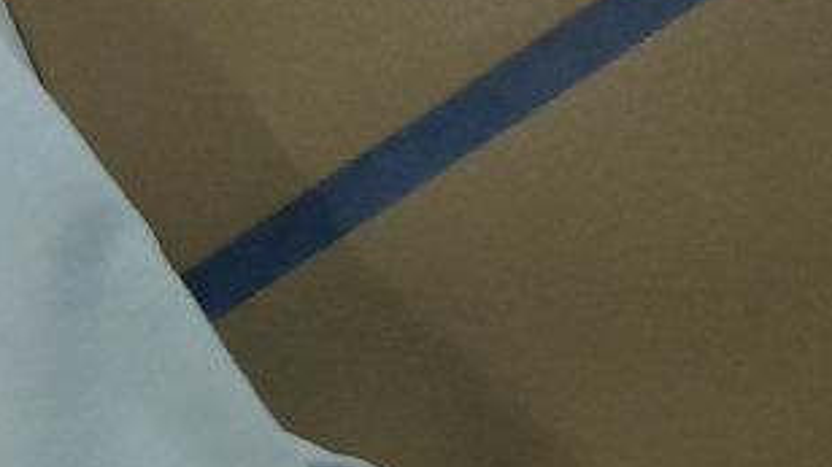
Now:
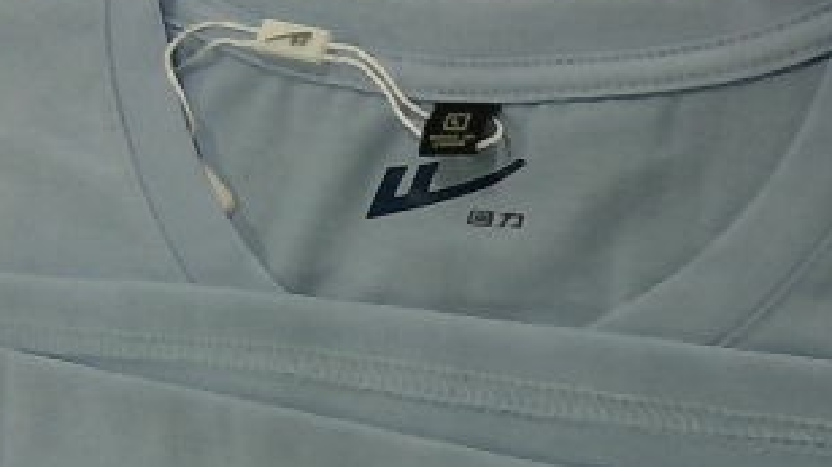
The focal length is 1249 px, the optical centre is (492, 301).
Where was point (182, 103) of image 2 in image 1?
out of view
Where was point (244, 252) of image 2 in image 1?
out of view
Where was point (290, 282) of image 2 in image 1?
out of view
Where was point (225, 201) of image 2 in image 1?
out of view
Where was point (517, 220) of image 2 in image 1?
out of view
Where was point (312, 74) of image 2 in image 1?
out of view
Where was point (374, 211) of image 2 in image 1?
out of view
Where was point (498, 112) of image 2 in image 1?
out of view
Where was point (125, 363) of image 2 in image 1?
out of view
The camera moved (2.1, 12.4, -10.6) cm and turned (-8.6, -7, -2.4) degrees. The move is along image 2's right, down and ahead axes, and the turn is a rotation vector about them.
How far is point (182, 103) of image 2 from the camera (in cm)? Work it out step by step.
Match in image 1: out of view, so can't triangulate
Estimated depth ~ 30.5 cm
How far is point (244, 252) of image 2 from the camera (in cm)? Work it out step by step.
Match in image 1: out of view, so can't triangulate
Estimated depth ~ 29.5 cm
